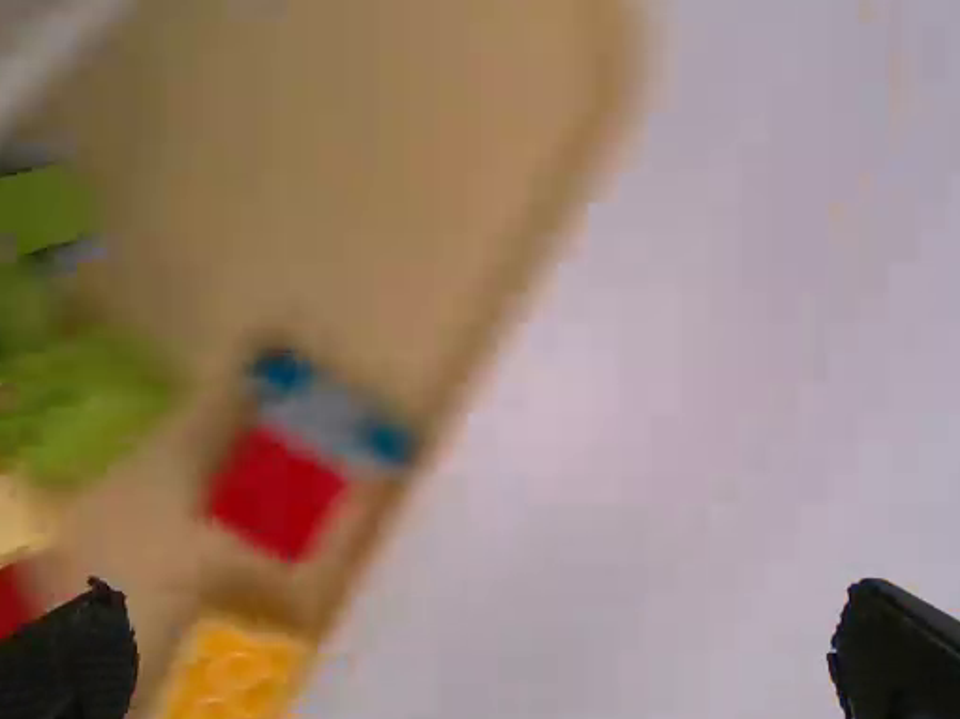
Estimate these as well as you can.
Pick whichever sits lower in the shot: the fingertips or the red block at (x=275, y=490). The fingertips are lower in the shot.
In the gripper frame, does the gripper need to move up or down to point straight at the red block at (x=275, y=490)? You'd move down.
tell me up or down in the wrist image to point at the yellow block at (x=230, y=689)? That's a move down.
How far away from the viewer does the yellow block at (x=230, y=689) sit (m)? Close to 0.233 m.
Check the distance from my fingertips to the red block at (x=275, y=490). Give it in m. Something like 0.130 m.
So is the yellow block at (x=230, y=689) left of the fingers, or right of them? Left!
